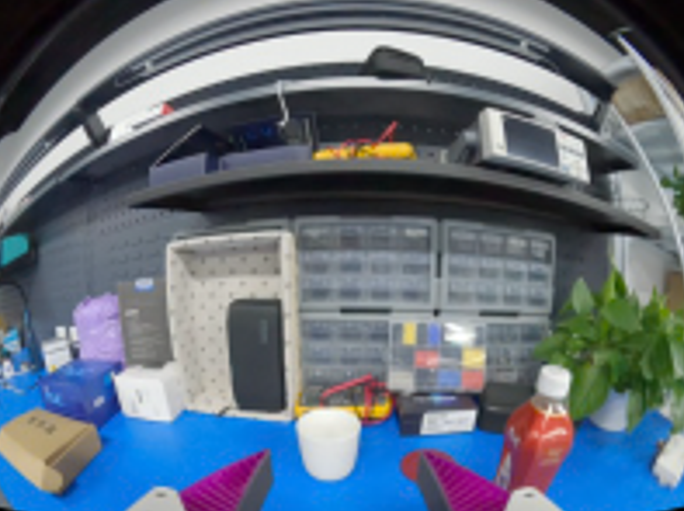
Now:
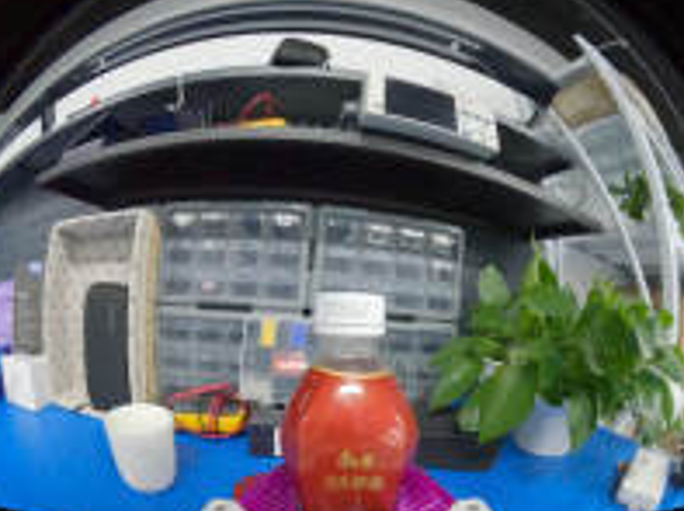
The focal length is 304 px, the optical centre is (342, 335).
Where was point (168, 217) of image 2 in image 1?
[300, 231]
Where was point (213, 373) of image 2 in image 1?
[355, 367]
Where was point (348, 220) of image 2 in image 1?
[467, 233]
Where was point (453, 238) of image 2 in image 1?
[547, 244]
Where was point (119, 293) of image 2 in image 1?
[271, 309]
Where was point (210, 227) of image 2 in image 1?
[344, 240]
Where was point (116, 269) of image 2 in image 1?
[251, 281]
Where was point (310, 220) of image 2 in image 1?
[436, 234]
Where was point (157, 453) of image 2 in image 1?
[348, 449]
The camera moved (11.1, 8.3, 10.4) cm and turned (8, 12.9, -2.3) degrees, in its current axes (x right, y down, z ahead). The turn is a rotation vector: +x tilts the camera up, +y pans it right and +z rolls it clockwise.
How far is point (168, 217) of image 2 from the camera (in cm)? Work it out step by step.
Same point in image 1: (300, 231)
Lens distortion: too large to triangulate
Estimated depth ≈ 44.8 cm
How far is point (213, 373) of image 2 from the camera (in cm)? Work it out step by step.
Same point in image 1: (355, 367)
Lens distortion: too large to triangulate
Estimated depth ≈ 50.2 cm
